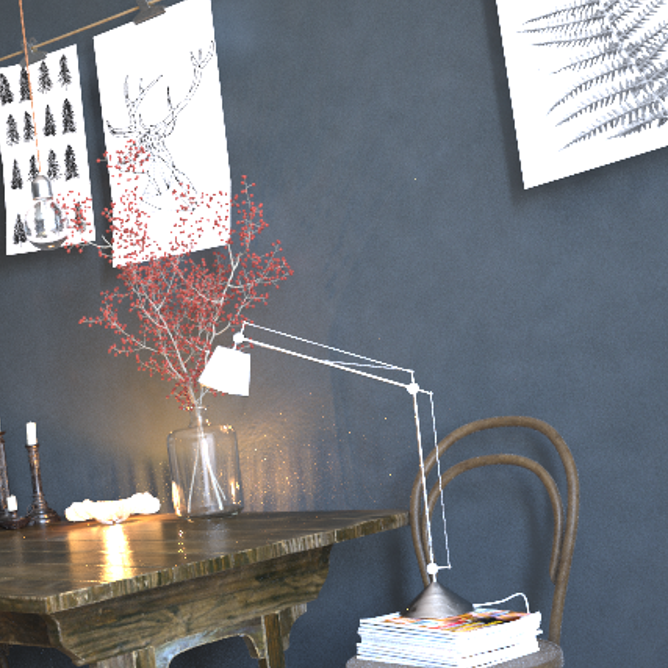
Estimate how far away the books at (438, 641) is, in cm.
288.1
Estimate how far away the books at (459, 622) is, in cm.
288.1
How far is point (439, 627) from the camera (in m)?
2.879
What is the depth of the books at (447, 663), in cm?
288.8
